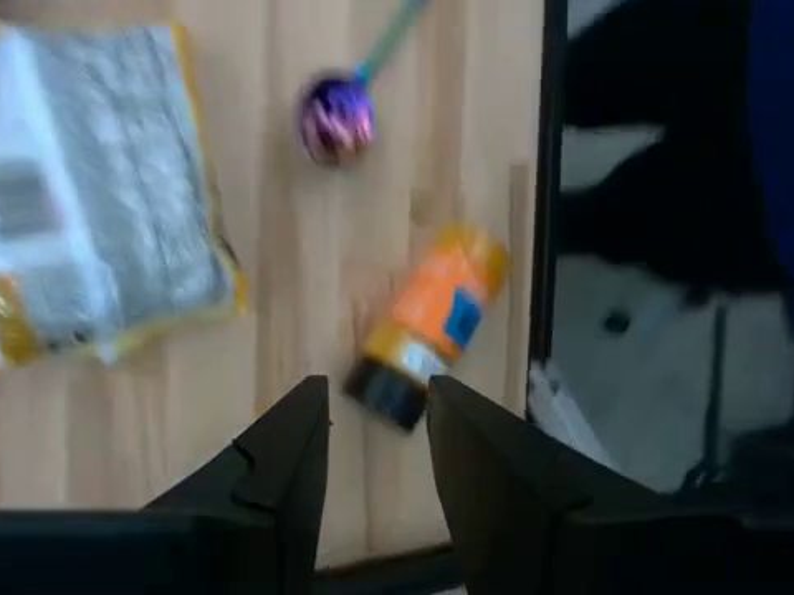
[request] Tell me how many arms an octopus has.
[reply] An octopus has eight arms.
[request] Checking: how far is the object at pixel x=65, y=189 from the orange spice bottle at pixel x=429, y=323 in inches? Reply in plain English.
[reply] Roughly 7 inches in a straight line.
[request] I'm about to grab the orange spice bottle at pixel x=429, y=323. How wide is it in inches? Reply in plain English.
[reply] It measures about 2 inches.
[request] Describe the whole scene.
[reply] A blurry view looks down on a light wooden surface, with two black gripper fingers reaching in from the bottom. An orange bottle with a black cap lies near the fingertips, with a silvery packet to the left and a shiny purple rounded item with a teal handle at the top. Beyond the dark edge of the table on the right are a pale floor and dark shapes.
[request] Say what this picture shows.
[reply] A dark two-fingered gripper hovers over a wooden tabletop holding a bottle, a packet and a shiny purple utensil-like item.
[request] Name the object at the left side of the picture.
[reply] It is a shiny silver-and-white packet with yellow edges.
